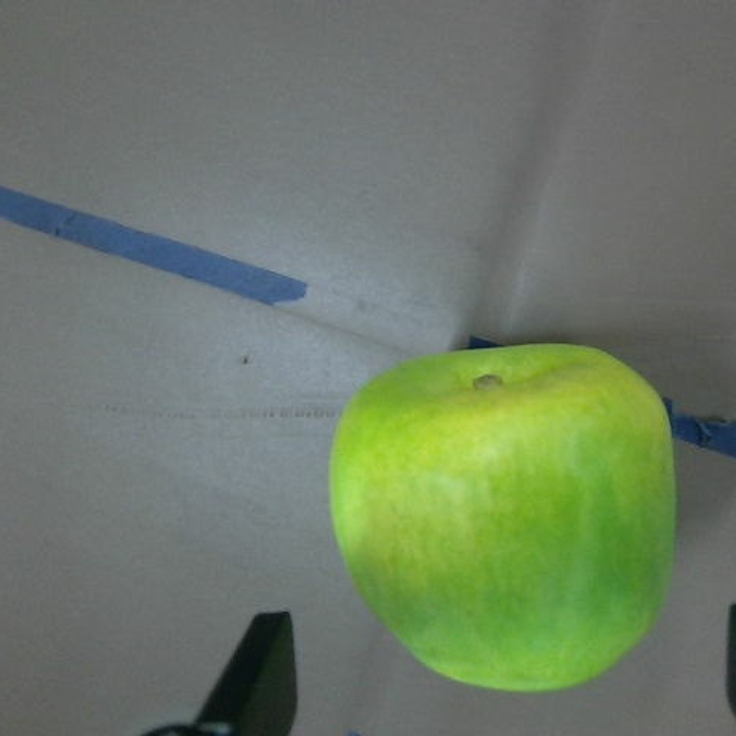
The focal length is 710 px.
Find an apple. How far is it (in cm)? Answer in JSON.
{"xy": [503, 514], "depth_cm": 13.8}
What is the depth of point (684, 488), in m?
0.202
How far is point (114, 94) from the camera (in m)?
0.213
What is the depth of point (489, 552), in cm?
13.9
